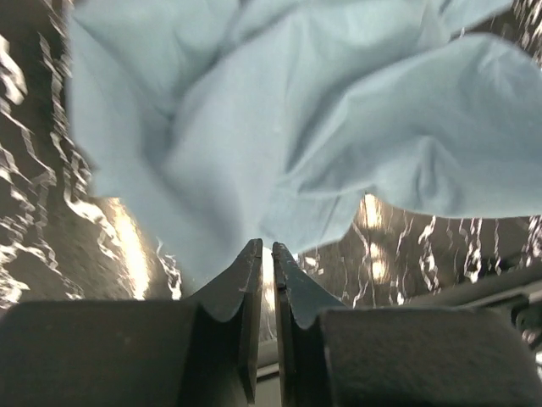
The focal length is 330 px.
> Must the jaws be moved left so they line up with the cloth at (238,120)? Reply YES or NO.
YES
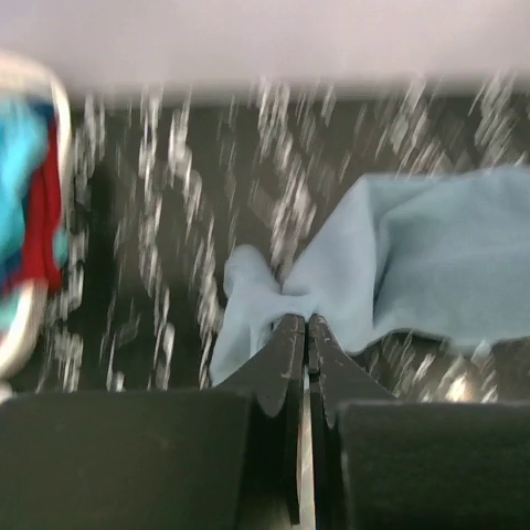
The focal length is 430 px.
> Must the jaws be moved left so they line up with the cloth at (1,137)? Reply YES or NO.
YES
